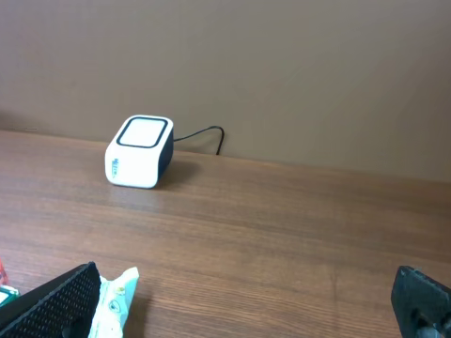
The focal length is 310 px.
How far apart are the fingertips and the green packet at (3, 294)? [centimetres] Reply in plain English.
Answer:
Straight-line range from the fingertips to the green packet at (3, 294): 27.6 centimetres.
